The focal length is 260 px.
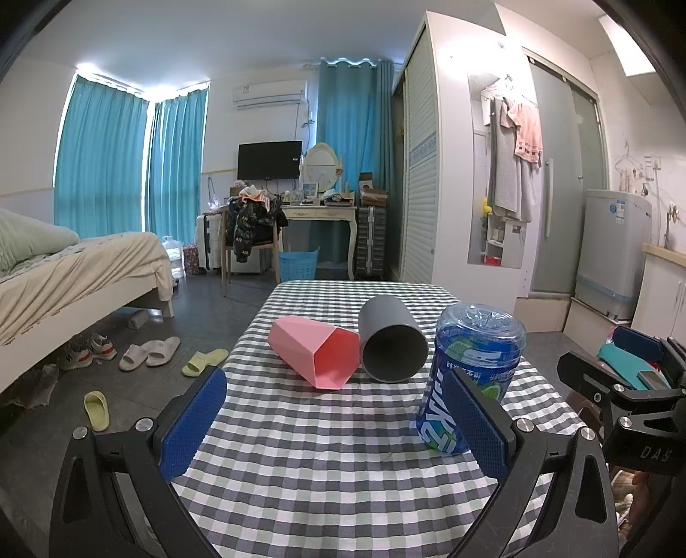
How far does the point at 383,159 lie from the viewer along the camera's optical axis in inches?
98.35

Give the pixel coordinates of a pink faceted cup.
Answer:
[320, 356]

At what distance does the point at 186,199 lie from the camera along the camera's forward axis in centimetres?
283.8

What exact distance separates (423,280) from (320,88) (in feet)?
8.04

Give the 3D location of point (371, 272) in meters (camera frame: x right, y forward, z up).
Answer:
(0.365, 2.509, 0.207)

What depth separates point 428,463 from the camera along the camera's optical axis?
0.537 feet

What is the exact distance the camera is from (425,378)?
273 mm

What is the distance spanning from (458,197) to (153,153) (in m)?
3.72

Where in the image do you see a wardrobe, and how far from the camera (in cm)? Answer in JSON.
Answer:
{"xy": [450, 172], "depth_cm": 115.2}

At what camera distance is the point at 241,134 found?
2503 millimetres

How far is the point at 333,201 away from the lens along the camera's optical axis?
2.38 m

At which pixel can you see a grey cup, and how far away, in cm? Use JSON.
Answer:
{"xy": [390, 346], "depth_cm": 31.5}

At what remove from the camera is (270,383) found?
26.3 cm

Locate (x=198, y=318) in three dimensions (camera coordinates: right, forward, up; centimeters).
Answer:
(-88.9, 158.4, -16.0)

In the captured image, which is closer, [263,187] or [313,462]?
[313,462]

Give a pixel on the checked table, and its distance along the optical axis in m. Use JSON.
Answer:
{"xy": [326, 464], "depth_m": 0.169}

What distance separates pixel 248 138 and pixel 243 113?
361mm

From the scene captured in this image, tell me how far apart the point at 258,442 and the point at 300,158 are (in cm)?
283.8

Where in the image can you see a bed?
(77, 275)

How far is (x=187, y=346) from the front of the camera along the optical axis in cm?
123.9

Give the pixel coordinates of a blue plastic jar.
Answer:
(470, 378)

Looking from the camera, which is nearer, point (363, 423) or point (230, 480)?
point (230, 480)

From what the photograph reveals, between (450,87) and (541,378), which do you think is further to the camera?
(450,87)
